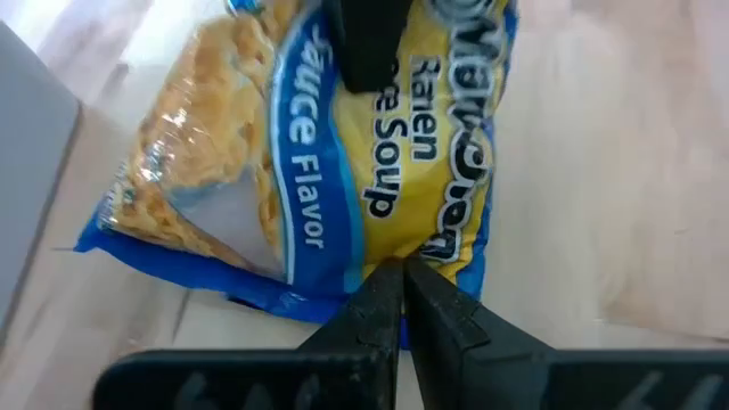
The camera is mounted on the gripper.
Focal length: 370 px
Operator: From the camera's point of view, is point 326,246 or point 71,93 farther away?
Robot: Point 71,93.
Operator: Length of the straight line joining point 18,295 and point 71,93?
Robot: Roughly 9.1 cm.
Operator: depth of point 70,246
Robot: Roughly 14.1 cm.
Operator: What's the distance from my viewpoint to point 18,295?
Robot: Roughly 13.3 cm.
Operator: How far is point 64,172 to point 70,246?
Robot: Roughly 3.8 cm.
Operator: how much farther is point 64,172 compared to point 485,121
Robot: Roughly 6.6 cm.
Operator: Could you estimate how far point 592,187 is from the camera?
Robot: Roughly 12.4 cm.
